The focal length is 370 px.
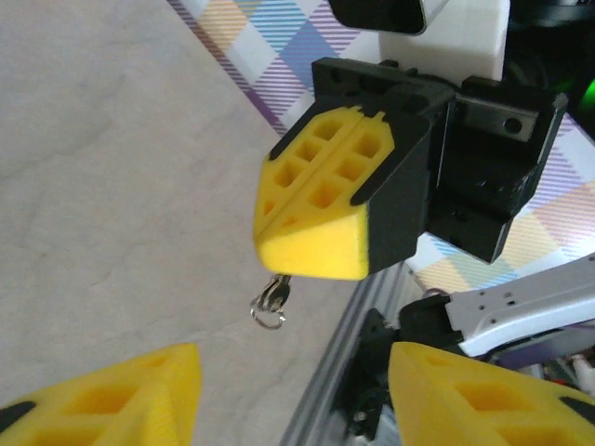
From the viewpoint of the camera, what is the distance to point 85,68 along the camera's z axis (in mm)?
455

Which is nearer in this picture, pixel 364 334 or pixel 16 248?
pixel 16 248

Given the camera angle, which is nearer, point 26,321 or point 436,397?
point 436,397

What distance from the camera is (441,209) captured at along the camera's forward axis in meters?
0.16

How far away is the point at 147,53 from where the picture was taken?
0.56 meters

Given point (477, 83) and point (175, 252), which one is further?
point (175, 252)

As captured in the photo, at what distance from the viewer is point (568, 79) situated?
0.599ft

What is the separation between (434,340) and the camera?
41.1 centimetres

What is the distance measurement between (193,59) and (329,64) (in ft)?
1.84

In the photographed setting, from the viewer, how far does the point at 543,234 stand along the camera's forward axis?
0.65 metres

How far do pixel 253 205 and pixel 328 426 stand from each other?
303 mm

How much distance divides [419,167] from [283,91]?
0.67 m

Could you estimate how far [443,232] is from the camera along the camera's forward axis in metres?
0.16

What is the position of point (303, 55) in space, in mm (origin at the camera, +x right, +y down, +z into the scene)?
(22, -325, 698)

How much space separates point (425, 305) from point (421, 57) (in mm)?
357

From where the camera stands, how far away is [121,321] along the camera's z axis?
323 millimetres

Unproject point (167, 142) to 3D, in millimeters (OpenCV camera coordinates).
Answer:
(-166, -109, 486)

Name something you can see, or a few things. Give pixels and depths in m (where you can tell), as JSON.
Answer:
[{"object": "table", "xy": [112, 186], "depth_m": 0.391}, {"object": "key", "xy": [272, 299]}]
